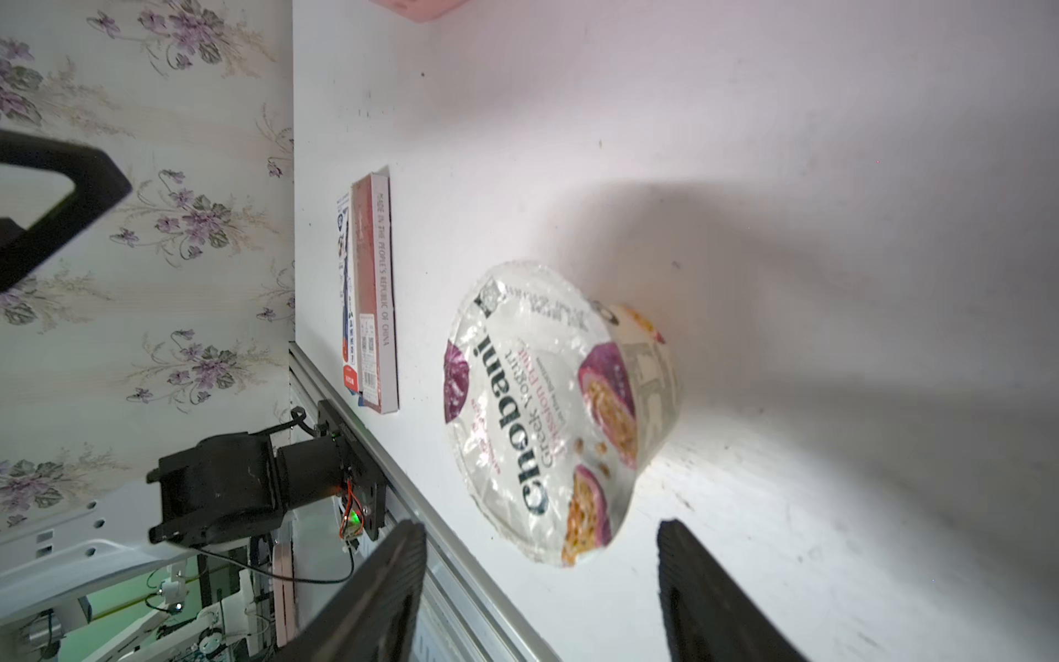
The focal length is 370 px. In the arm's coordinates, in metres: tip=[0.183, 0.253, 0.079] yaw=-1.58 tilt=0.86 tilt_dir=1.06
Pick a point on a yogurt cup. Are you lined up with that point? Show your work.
Yogurt cup: pixel (560, 378)
Spot straight below the gripper: (553, 528)
Offset right in the picture ≈ -0.001 m
Offset up in the picture ≈ 0.038 m
Picture right, in the arm's axes = (cos(yaw), sin(yaw)) = (cos(-1.58), sin(-1.58)) = (-0.009, -1.000)
Picture up, in the arm's axes = (-sin(yaw), cos(yaw)) = (1.000, -0.009)
Move = offset right · picture right + offset up · picture up = -0.001 · (-0.009, -1.000) + 0.038 · (1.000, -0.009) = (0.038, 0.001) m
Target = tip + move = (0.183, 0.253) + (0.038, 0.001) = (0.221, 0.254) m
Distance to move = √(0.038² + 0.001²) = 0.038 m
Lined up (within 0.02 m)? 0.038 ≥ 0.02, so no
